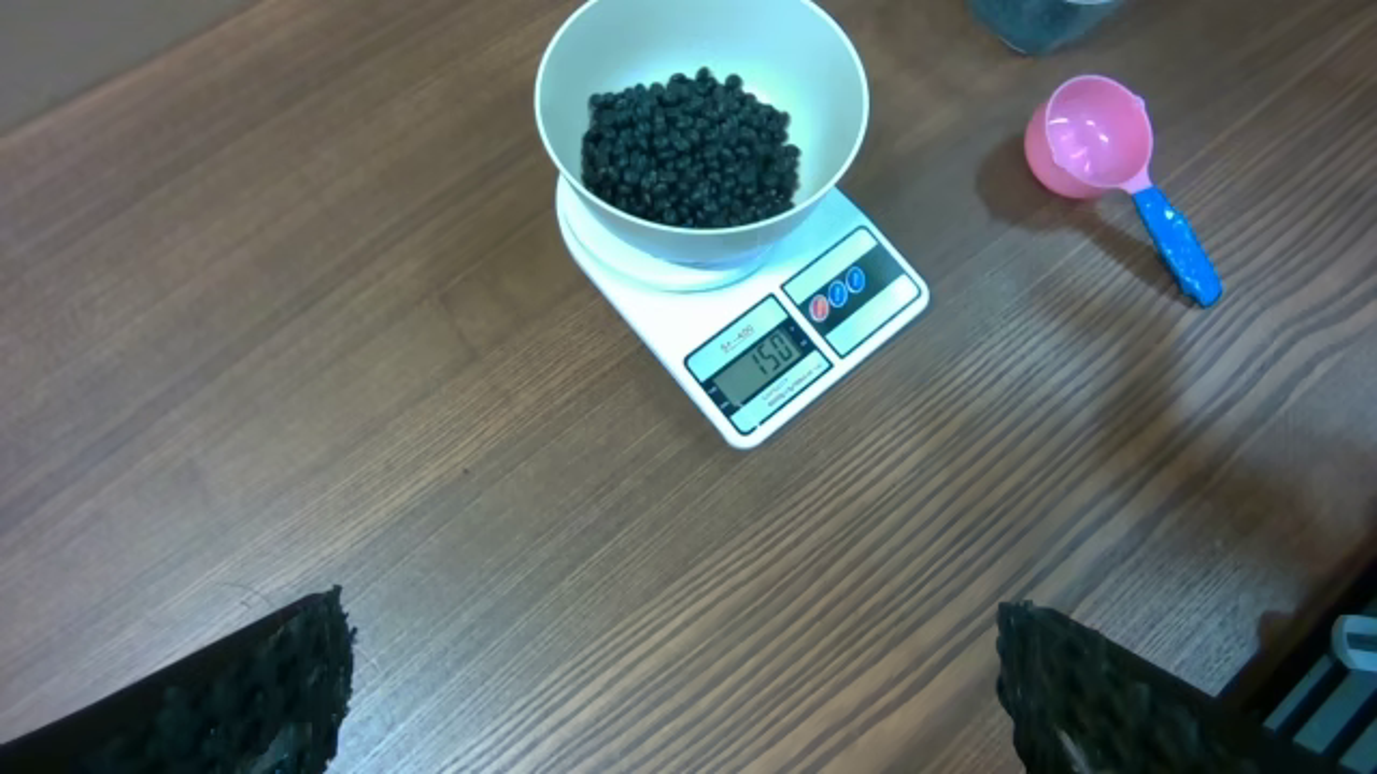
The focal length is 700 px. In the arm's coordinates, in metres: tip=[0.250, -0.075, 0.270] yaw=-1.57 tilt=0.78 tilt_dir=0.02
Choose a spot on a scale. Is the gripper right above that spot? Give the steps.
Scale: at (758, 330)
Going straight down, the gripper lands at: (697, 628)
Gap right in the picture ~ 0.034 m
Gap up in the picture ~ 0.159 m
Picture right, in the arm's axes = (cos(yaw), sin(yaw)) = (cos(-1.57), sin(-1.57)) = (0.001, -1.000)
Picture up, in the arm's axes = (-sin(yaw), cos(yaw)) = (1.000, 0.001)
Move = gap right * picture right + gap up * picture up = 0.034 * (0.001, -1.000) + 0.159 * (1.000, 0.001) = (0.159, -0.034) m
New position = tip + move = (0.250, -0.075) + (0.159, -0.034) = (0.409, -0.109) m
Length of the move = sqrt(0.159**2 + (-0.034)**2) = 0.163 m
Lined up (within 0.02 m)? 0.163 >= 0.02, so no
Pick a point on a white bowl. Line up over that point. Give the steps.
White bowl: at (629, 41)
Going straight down, the gripper lands at: (697, 628)
Gap right in the picture ~ -0.039 m
Gap up in the picture ~ 0.312 m
Picture right, in the arm's axes = (cos(yaw), sin(yaw)) = (cos(-1.57), sin(-1.57)) = (0.001, -1.000)
Picture up, in the arm's axes = (-sin(yaw), cos(yaw)) = (1.000, 0.001)
Move = gap right * picture right + gap up * picture up = -0.039 * (0.001, -1.000) + 0.312 * (1.000, 0.001) = (0.312, 0.039) m
New position = tip + move = (0.250, -0.075) + (0.312, 0.039) = (0.562, -0.036) m
Length of the move = sqrt(0.312**2 + 0.039**2) = 0.314 m
Lined up already (within 0.02 m)? 0.314 >= 0.02, so no
